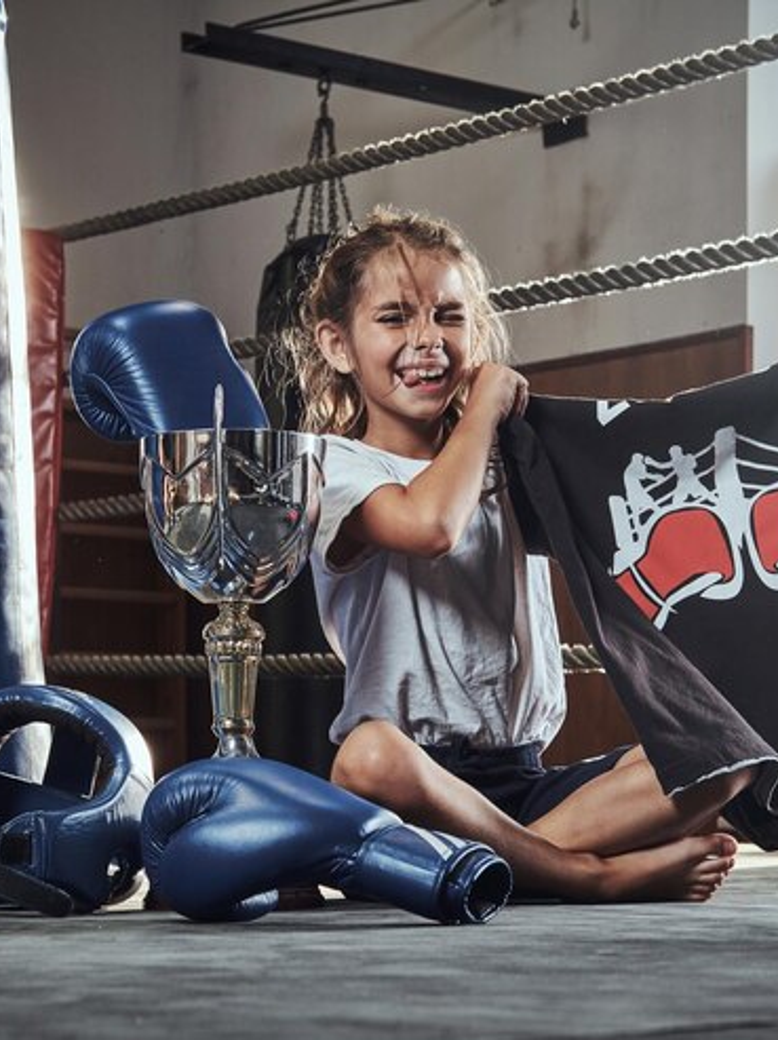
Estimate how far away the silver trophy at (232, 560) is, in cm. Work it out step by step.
Edge pixels: (220, 385), (220, 756)
Real size ≈ 28.4 cm
Size in the image = 756 − 385 = 371 px
Focal length ≈ 1980 px
Distance from the camera = focal length × real size / size in the image = 1980 × 28.4 / 371 = 151.6 cm
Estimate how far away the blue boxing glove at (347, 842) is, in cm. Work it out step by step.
Edge pixels: (143, 860), (507, 863)
Real size ≈ 24.1 cm
Size in the image = √((507 − 143)² + (863 − 860)²) = 364 px
Distance from the camera = focal length × real size / size in the image = 1980 × 24.1 / 364 = 131.1 cm
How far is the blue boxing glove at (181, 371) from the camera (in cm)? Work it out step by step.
Edge pixels: (69, 386), (255, 386)
Real size ≈ 15.5 cm
Size in the image = 255 − 69 = 186 px
Distance from the camera = focal length × real size / size in the image = 1980 × 15.5 / 186 = 165.0 cm
